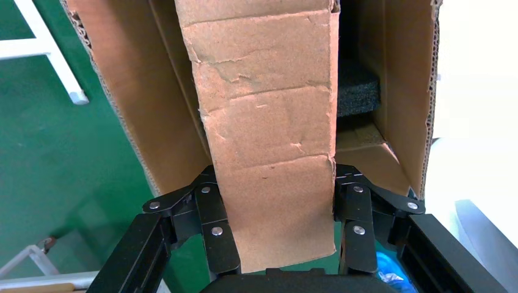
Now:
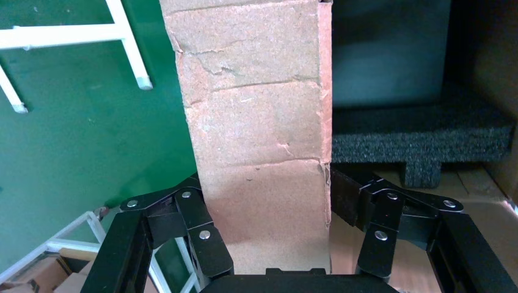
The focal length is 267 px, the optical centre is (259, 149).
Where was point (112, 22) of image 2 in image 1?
[33, 36]
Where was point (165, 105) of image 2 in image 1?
[104, 119]
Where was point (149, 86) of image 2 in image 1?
[84, 100]
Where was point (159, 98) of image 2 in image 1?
[97, 112]
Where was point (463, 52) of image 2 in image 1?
[347, 33]
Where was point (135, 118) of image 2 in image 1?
[73, 135]
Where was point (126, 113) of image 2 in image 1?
[61, 132]
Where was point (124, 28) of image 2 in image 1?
[48, 42]
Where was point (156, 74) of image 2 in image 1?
[90, 88]
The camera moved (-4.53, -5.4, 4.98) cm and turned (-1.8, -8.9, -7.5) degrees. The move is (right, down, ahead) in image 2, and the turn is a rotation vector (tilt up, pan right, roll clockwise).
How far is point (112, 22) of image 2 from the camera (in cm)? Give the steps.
In image 1: (33, 36)
Lens distortion: small
With the camera's turn undone = (33, 36) rotated by (1.8, 8.9, 7.5) degrees = (109, 15)
Disparity in y = 15 - 22 = -7 px, too small to triangulate
Depth by eye ≈ 103.6 cm
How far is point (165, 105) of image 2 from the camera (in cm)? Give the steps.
In image 1: (104, 119)
Lens distortion: small
With the camera's turn undone = (104, 119) rotated by (1.8, 8.9, 7.5) degrees = (160, 97)
Disparity in y = 97 - 105 = -8 px, too small to triangulate
Depth by eye ≈ 125.8 cm
